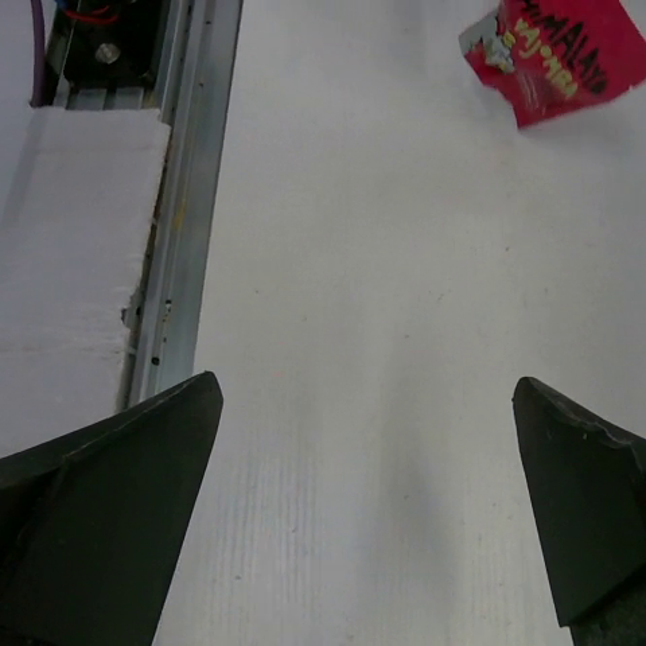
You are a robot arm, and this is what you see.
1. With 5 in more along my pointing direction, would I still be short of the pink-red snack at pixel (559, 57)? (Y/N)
Y
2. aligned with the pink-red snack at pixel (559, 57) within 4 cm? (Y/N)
N
